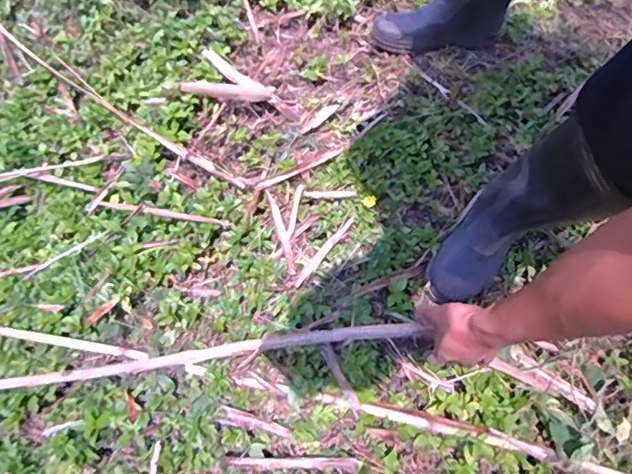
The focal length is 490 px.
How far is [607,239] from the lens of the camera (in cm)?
34.8

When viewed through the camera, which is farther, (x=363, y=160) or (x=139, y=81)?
(x=139, y=81)

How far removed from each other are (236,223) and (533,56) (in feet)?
2.314

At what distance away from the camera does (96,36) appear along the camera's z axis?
115.3cm

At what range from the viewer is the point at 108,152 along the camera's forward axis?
101.7 centimetres

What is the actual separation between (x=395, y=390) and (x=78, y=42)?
1.061 m

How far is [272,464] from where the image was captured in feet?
2.170

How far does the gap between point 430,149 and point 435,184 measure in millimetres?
66

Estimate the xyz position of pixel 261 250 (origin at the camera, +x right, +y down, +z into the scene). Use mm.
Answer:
(-85, 21, 762)

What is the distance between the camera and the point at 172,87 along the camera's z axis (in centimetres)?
101.3

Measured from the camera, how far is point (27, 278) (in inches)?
35.95

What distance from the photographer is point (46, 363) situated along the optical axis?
0.814 meters

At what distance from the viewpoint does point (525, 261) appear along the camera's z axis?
84.3 centimetres

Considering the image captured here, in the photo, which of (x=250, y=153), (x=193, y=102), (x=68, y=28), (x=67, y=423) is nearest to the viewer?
(x=67, y=423)

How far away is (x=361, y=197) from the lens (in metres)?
0.826

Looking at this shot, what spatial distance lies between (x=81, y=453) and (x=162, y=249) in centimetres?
32.6

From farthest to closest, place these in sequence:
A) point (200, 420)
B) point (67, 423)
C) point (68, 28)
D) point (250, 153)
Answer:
point (68, 28) > point (250, 153) > point (67, 423) > point (200, 420)

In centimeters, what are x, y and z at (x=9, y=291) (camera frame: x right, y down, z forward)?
(-57.2, 10.2, 90.6)

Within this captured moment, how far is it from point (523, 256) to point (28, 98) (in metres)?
1.101

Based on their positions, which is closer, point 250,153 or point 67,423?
point 67,423

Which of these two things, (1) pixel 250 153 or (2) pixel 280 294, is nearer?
(2) pixel 280 294

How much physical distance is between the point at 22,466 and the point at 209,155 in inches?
24.43

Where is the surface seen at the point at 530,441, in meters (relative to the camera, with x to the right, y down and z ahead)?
(0.323, 0.307, 0.731)
